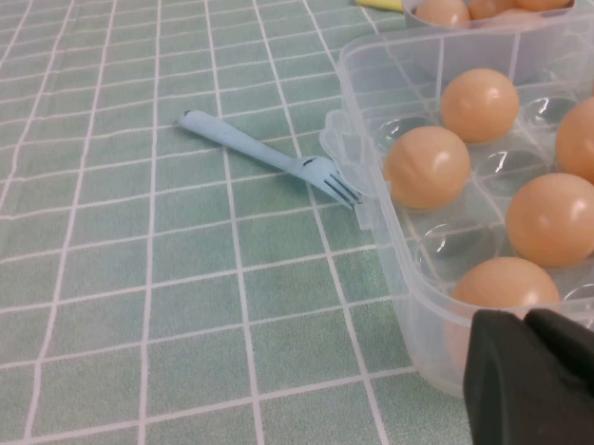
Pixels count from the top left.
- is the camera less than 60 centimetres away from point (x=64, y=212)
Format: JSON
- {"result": true}
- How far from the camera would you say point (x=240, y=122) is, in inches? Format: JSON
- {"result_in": 16.3}
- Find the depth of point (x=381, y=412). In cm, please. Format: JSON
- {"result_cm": 23.4}
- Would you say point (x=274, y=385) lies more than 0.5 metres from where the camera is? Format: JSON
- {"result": false}
